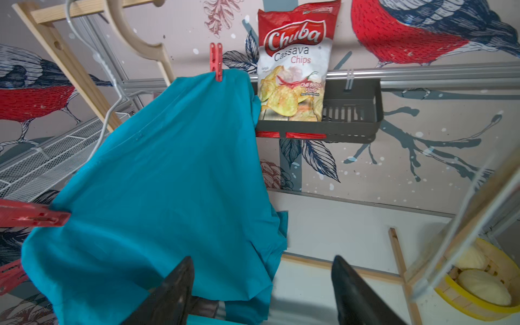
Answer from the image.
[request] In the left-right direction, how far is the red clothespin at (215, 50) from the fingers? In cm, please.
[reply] 8.0 centimeters left
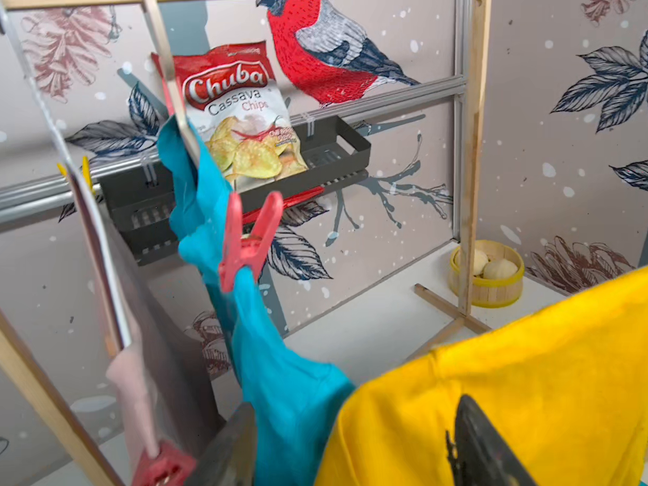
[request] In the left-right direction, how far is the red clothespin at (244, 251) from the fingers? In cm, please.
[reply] 4.9 centimeters left
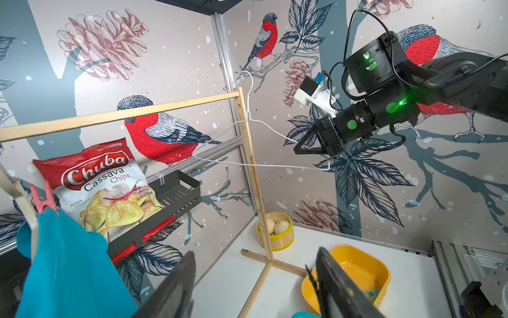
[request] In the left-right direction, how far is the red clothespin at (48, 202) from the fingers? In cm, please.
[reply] 29.9 centimeters left
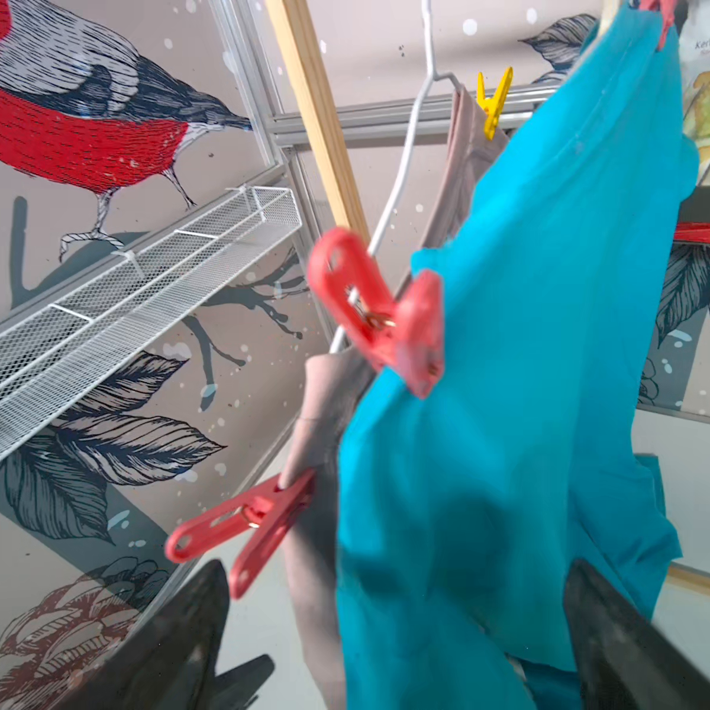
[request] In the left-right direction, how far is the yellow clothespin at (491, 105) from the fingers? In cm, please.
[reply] 7.4 centimeters right
